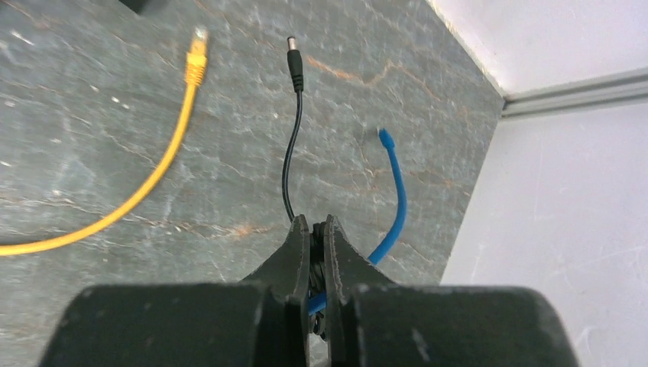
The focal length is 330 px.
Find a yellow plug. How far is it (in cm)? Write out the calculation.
Position in the image: (196, 55)
Edge pixels: (194, 86), (199, 26)
Size in the image = √((199 - 194)² + (86 - 26)²) = 60 px
Real size ≈ 4.9 cm
Distance = focal length × real size / size in the image = 330 × 4.9 / 60 = 27.0 cm
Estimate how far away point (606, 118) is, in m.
0.394
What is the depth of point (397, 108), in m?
0.371
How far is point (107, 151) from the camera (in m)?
0.228
